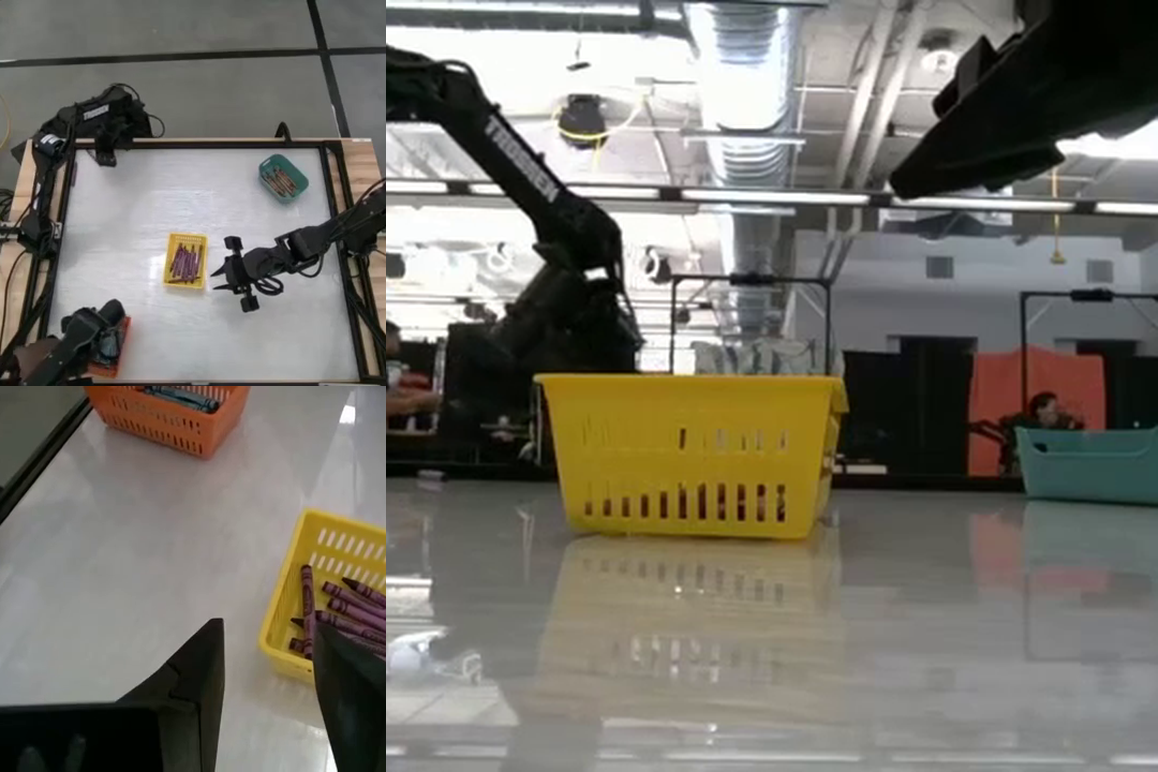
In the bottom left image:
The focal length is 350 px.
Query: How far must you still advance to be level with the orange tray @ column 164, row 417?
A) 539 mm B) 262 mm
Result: B)
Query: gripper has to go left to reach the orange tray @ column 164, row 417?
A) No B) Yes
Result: B)
